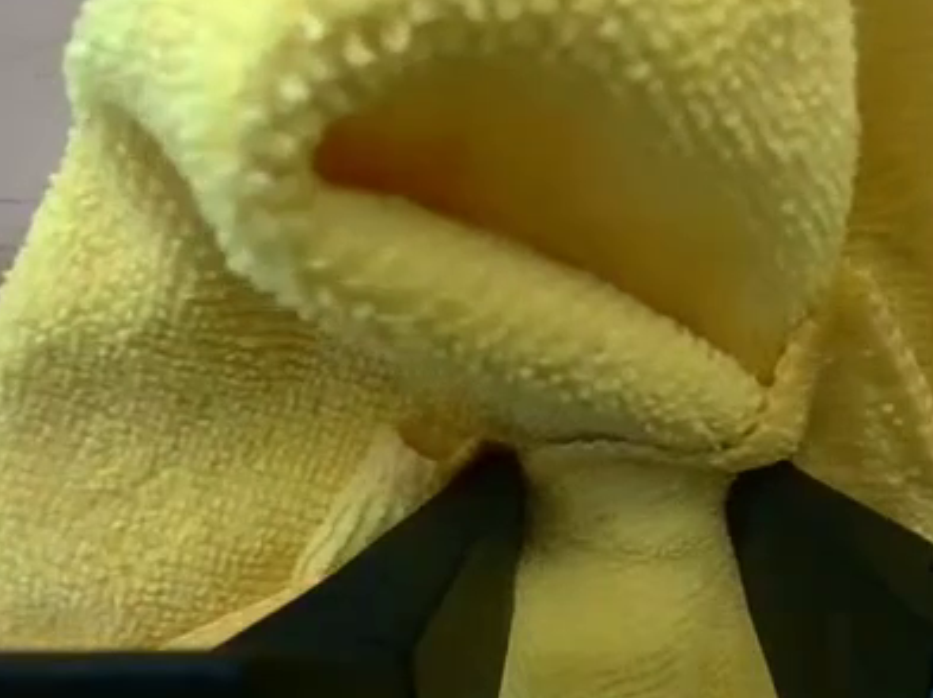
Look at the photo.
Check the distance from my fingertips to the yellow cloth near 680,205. around 4.8cm
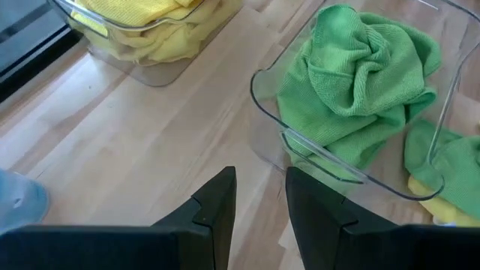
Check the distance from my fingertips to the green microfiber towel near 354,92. around 18.7cm
